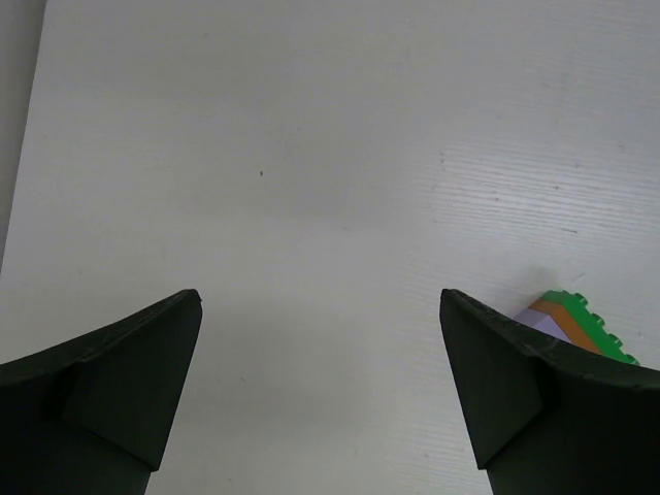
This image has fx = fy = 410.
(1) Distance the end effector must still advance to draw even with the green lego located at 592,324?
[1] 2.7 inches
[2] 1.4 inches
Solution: 2
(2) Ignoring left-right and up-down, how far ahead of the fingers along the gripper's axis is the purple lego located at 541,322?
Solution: 1.5 inches.
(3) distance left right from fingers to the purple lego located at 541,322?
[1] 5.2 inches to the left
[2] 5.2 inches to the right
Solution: 2
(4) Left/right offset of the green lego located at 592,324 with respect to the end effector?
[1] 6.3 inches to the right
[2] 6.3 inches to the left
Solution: 1
